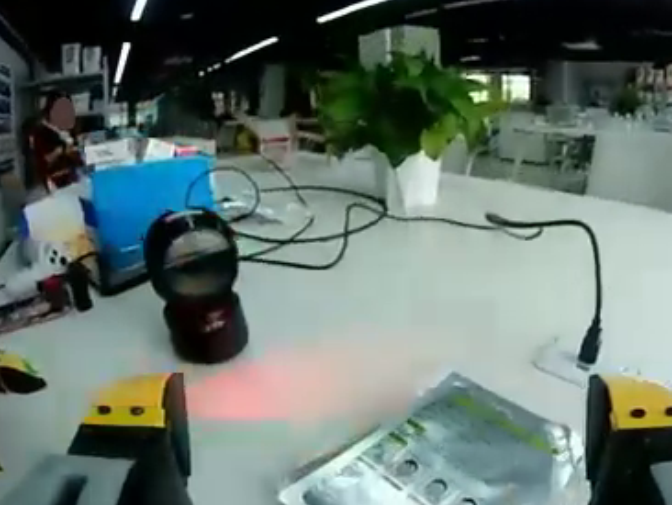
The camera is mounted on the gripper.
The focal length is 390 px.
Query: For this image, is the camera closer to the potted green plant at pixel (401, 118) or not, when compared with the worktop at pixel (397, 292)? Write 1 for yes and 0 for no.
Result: 0
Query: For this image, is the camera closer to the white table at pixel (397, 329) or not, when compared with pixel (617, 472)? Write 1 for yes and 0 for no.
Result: 0
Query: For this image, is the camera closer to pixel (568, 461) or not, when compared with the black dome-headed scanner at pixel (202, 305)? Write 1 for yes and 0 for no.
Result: 1
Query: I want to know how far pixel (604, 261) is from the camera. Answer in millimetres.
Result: 445 millimetres
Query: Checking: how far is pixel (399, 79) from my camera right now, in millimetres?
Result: 621 millimetres
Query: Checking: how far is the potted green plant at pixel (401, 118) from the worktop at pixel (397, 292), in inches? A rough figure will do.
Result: 14 inches
